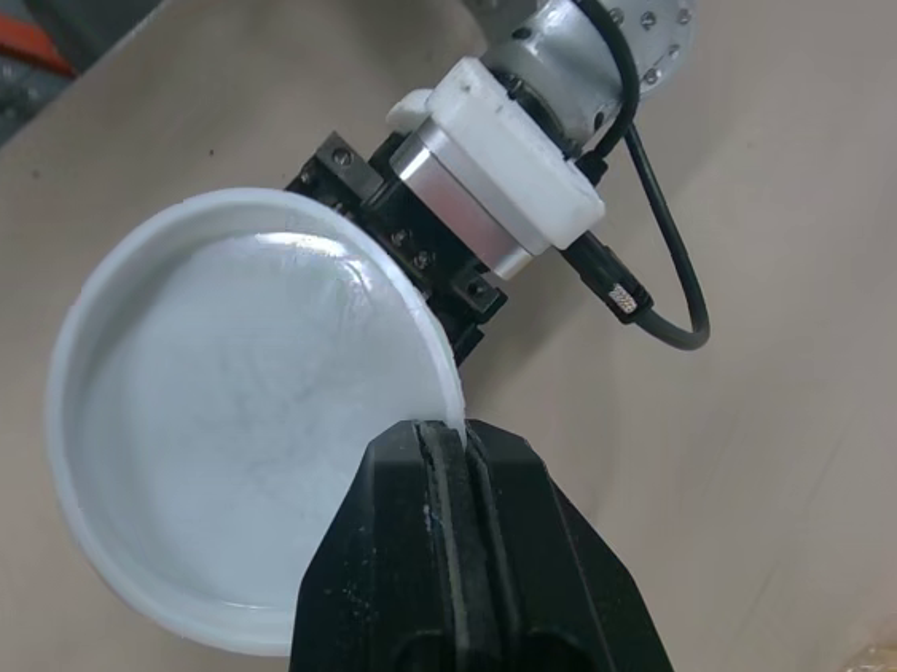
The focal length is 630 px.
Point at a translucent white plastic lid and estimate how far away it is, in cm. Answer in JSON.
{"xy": [247, 341], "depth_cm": 11.0}
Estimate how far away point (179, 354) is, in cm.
11.0
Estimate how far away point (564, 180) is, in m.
0.124
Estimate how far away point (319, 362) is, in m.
0.108
